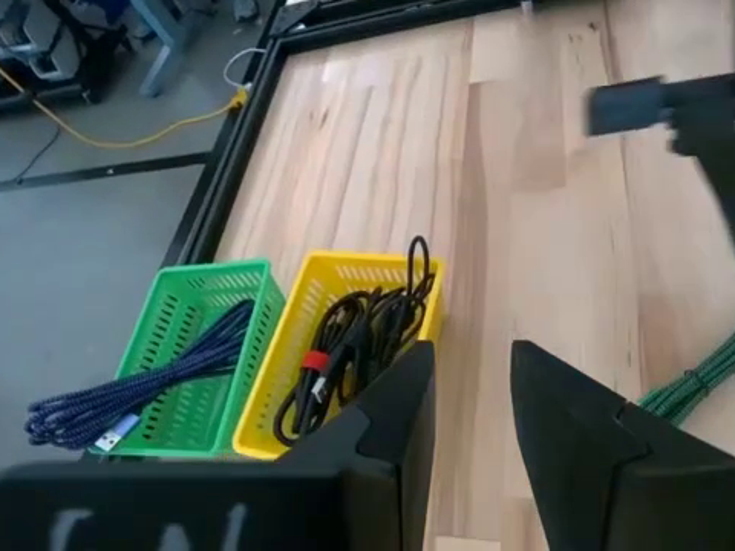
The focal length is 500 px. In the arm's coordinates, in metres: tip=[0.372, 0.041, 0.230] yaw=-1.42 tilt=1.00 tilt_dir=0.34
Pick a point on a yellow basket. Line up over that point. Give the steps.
Yellow basket: pixel (337, 274)
Where the gripper would land: (562, 533)
Gap right in the image ≈ -0.140 m
Gap up in the image ≈ 0.182 m
Image right, in the arm's axes = (cos(yaw), sin(yaw)) = (cos(-1.42), sin(-1.42)) = (0.150, -0.989)
Image up, in the arm's axes = (-sin(yaw), cos(yaw)) = (0.989, 0.150)
Move = gap right × image right + gap up × image up = -0.140 × (0.150, -0.989) + 0.182 × (0.989, 0.150) = (0.159, 0.166) m
New position = tip + move = (0.372, 0.041) + (0.159, 0.166) = (0.531, 0.207) m
Distance to move = √(0.159² + 0.166²) = 0.230 m
Already lined up (within 0.02 m)? 0.230 ≥ 0.02, so no
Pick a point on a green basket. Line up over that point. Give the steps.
Green basket: pixel (190, 418)
Where the gripper would land: (562, 533)
Gap right in the image ≈ -0.277 m
Gap up in the image ≈ 0.094 m
Image right, in the arm's axes = (cos(yaw), sin(yaw)) = (cos(-1.42), sin(-1.42)) = (0.150, -0.989)
Image up, in the arm's axes = (-sin(yaw), cos(yaw)) = (0.989, 0.150)
Move = gap right × image right + gap up × image up = -0.277 × (0.150, -0.989) + 0.094 × (0.989, 0.150) = (0.051, 0.288) m
New position = tip + move = (0.372, 0.041) + (0.051, 0.288) = (0.423, 0.329) m
Distance to move = √(0.051² + 0.288²) = 0.292 m
Already lined up (within 0.02 m)? 0.292 ≥ 0.02, so no
